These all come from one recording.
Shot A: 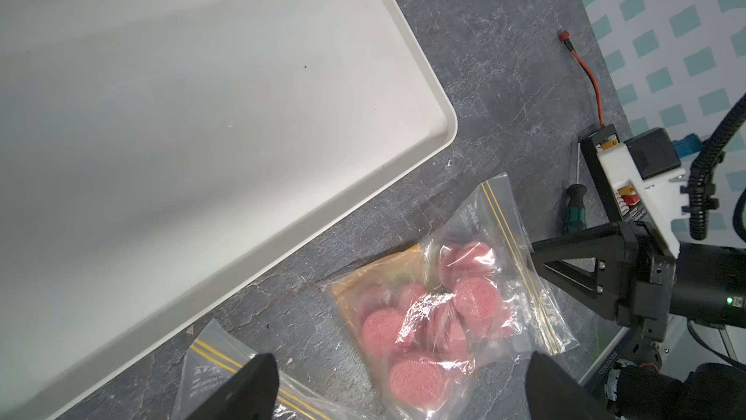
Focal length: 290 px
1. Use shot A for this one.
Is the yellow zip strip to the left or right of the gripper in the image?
right
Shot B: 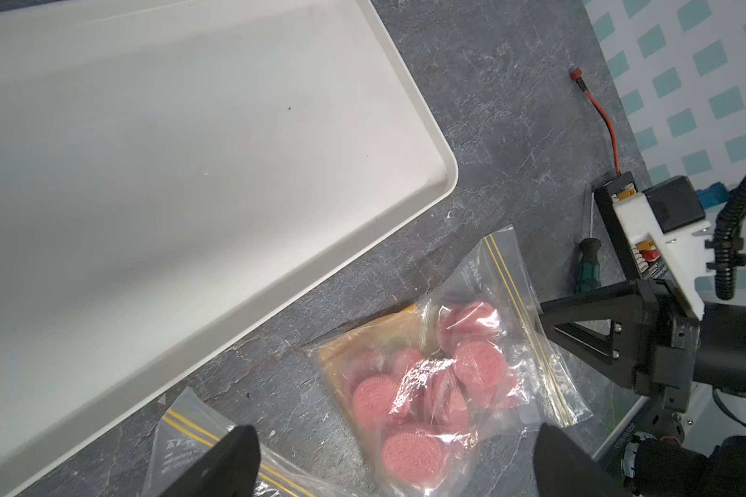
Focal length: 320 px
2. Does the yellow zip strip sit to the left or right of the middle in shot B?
right
